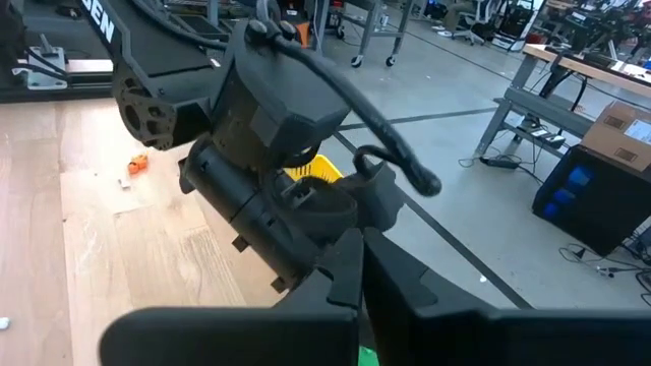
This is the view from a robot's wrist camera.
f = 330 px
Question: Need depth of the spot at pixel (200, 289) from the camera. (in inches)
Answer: 13.2 in

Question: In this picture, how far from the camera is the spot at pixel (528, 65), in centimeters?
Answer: 233.8 cm

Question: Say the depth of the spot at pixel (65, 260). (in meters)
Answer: 0.330 m

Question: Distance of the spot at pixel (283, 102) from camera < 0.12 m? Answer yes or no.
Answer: No

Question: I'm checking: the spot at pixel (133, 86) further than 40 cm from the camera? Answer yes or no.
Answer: No

